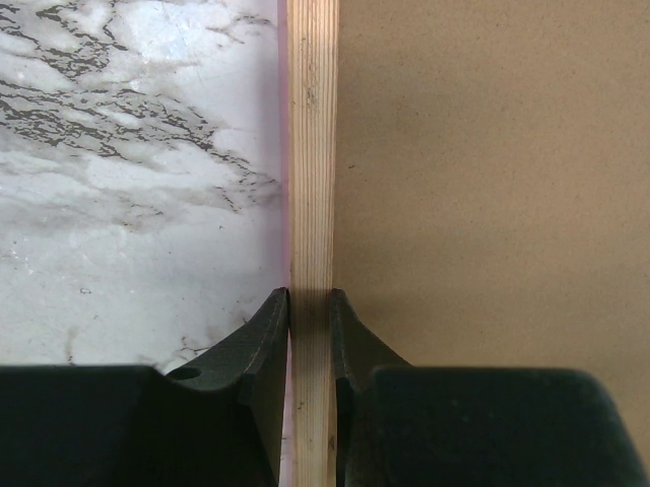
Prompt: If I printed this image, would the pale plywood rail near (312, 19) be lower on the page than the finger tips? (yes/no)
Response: No

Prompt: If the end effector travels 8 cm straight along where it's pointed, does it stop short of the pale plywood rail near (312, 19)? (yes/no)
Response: No

